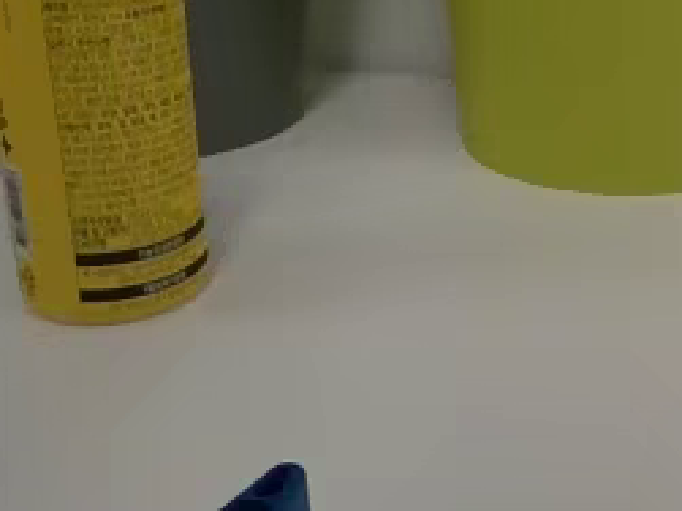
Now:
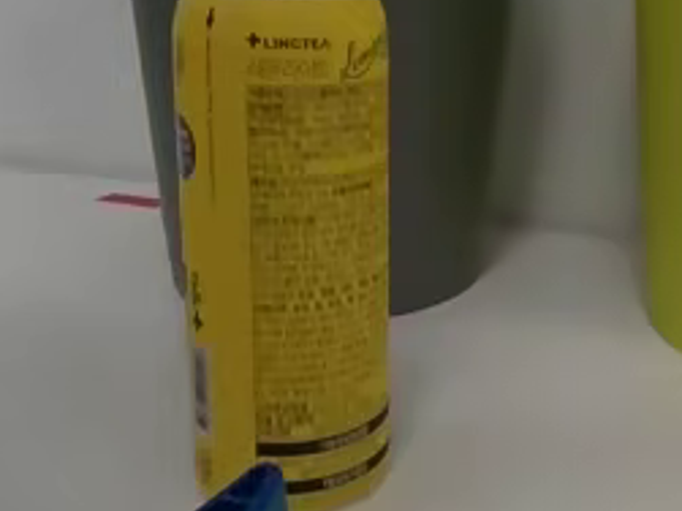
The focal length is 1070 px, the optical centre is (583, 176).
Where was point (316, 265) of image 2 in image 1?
[116, 84]
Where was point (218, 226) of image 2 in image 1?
[16, 52]
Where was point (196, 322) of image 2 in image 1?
[5, 145]
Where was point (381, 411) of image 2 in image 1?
[196, 224]
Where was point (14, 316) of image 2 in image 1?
out of view
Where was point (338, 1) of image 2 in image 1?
out of view
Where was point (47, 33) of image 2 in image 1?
out of view
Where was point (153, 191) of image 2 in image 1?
out of view
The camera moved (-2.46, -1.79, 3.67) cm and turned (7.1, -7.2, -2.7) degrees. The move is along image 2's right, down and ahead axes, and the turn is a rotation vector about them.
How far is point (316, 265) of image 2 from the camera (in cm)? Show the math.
Match in image 1: (116, 84)
Lens distortion: small
Without the rotation = (116, 84) rotated by (-7.1, 7.2, 2.7) degrees = (272, 200)
Disparity in y = 200 - 265 = -65 px
Pixels from centre = 200 - 176 = 24 px
Depth = (focal length * move down - pixels from centre * move ahead) / disparity = (1070 * (-1.79) - 24 * 3.67) / (-65) = (-1915.3 - 88.08) / (-65) = -2003.38 / (-65) = 30.8 cm
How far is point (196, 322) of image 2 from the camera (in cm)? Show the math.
Match in image 1: (5, 145)
Lens distortion: small
Without the rotation = (5, 145) rotated by (-7.1, 7.2, 2.7) degrees = (166, 253)
Disparity in y = 253 - 322 = -69 px
Pixels from centre = 253 - 176 = 77 px
Depth = (focal length * move down - pixels from centre * move ahead) / disparity = (1070 * (-1.79) - 77 * 3.67) / (-69) = (-1915.3 - 282.59) / (-69) = -2197.89 / (-69) = 31.9 cm
